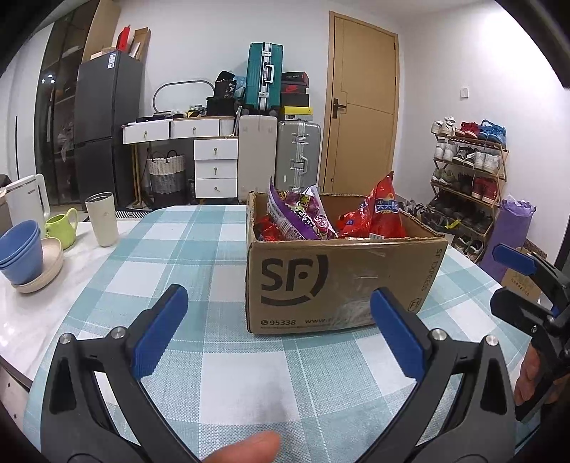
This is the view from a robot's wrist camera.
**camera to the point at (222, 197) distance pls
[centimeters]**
204.6

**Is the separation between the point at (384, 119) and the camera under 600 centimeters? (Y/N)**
Y

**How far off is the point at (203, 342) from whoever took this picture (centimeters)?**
20.8

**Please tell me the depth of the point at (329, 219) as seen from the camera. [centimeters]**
35.9

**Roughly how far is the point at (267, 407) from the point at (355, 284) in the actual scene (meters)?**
0.148

